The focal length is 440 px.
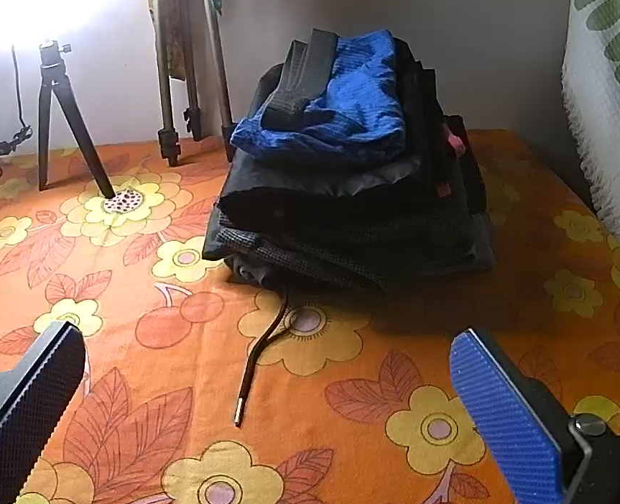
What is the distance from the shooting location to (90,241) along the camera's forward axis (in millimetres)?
433

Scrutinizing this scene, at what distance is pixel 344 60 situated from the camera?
427mm

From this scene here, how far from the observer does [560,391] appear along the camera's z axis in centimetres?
28.8

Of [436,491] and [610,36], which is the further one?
[610,36]

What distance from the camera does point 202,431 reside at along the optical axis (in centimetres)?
27.3

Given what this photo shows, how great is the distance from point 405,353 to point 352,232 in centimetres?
10.1

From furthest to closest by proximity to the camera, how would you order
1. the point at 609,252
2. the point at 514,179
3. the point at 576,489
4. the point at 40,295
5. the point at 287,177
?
the point at 514,179 → the point at 609,252 → the point at 40,295 → the point at 287,177 → the point at 576,489

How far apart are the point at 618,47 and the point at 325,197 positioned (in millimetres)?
472

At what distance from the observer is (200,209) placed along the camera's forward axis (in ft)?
1.578

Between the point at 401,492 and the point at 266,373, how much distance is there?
129 millimetres

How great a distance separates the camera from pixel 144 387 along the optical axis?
0.974ft

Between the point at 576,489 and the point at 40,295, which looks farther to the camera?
the point at 40,295

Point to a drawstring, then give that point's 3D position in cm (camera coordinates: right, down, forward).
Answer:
(248, 367), at (-4.3, 8.5, 31.5)

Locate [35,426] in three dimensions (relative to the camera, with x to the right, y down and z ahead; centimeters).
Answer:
(-5.7, 3.9, 7.6)

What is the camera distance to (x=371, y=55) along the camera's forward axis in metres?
0.432

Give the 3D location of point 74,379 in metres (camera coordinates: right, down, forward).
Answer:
(-0.058, 0.034, 0.097)

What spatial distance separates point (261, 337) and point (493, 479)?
20.0 cm

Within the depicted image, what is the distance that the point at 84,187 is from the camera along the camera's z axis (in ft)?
1.731
